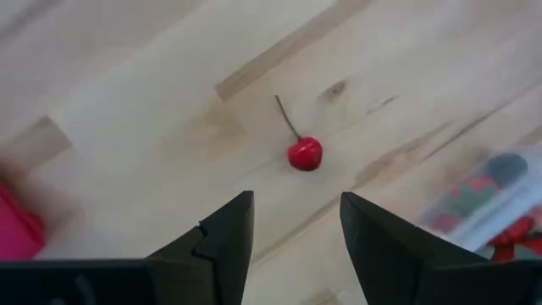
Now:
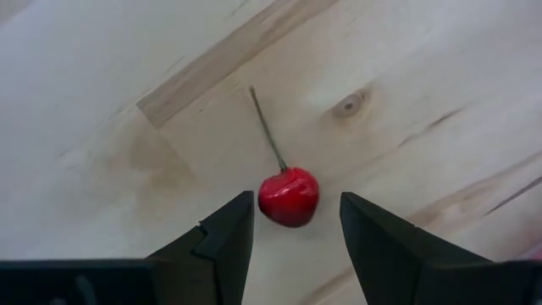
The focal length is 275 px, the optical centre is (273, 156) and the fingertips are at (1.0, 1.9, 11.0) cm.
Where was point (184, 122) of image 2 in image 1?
[240, 99]
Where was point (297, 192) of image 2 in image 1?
[309, 151]
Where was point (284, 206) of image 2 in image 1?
[300, 159]
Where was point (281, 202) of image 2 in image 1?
[299, 157]
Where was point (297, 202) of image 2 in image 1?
[309, 156]
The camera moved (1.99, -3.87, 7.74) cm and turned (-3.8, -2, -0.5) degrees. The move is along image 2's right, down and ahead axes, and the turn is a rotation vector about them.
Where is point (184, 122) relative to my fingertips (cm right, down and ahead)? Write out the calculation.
Match in image 1: (240, 99)
Lens distortion: small
Without the rotation = (240, 99) rotated by (3.8, 2, 0.5) degrees = (250, 80)
Shift in x = 250 − 184 = 66 px
Pixels from centre = 250 − 273 = -23 px
Depth = (focal length × move right − pixels from centre × move ahead) / shift = (275 × 1.99 − (-23) × 7.74) / 66 = (547.25 − (-178.02)) / 66 = 725.27 / 66 = 11.0 cm
Right of the camera = (x − centre x) × depth / focal length = (184 − 273) × 11.0 / 275 = -3.6 cm
Down from the camera = (y − centre y) × depth / focal length = (122 − 156) × 11.0 / 275 = -1.4 cm
Offset = (right, down, depth) − fingertips = (-3.6, -1.4, 11.0) − (1.0, 1.9, 11.0) = (-4.6, -3.3, 0.0) cm
Between the fingers? no
